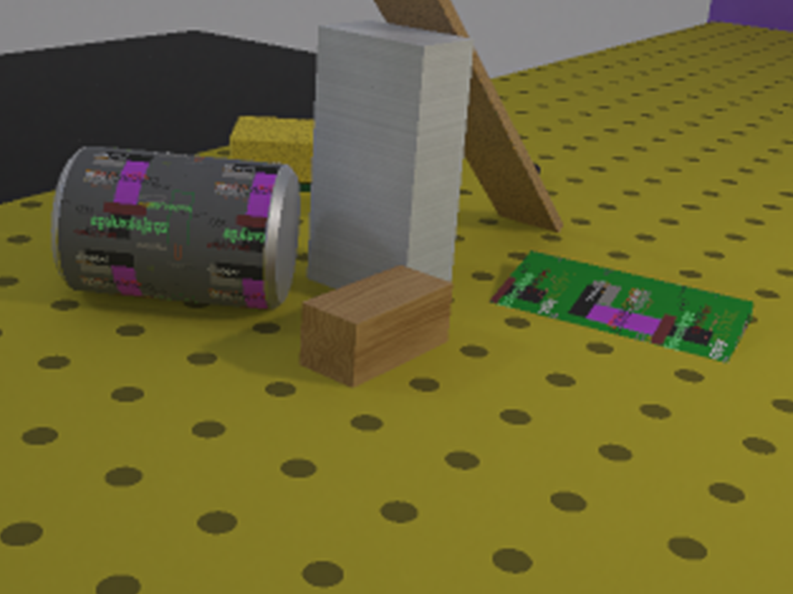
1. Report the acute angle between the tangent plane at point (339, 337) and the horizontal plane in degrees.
90
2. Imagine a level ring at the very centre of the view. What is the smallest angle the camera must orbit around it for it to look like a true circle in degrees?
68
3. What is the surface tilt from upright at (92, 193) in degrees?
40
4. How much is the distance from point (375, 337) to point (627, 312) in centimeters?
16.1
